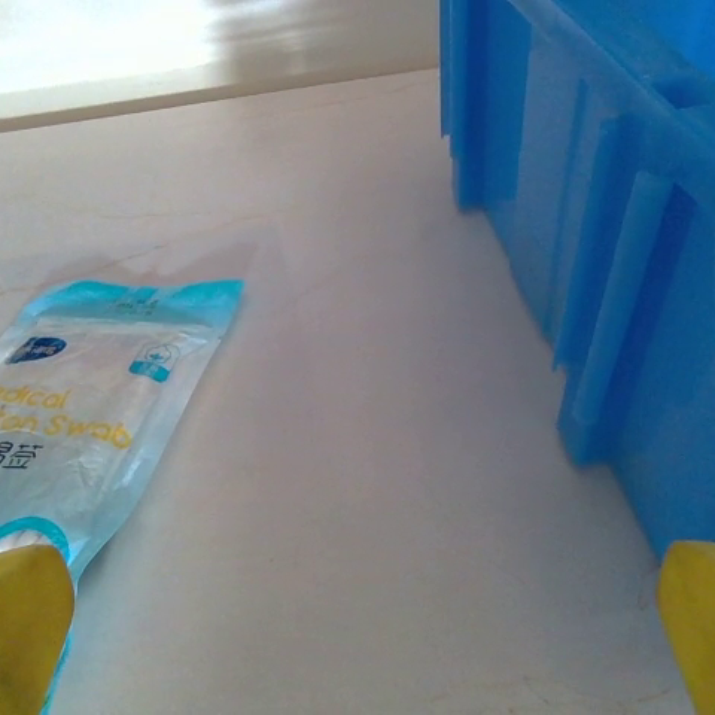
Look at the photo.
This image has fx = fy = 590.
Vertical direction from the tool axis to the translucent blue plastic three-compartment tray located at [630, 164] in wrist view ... Up.
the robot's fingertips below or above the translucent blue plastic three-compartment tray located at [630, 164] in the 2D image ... Below.
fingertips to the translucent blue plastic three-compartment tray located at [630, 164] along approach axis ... 5 centimetres.
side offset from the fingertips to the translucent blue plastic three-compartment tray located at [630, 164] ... 5 centimetres to the right.
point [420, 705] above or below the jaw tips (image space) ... Below.
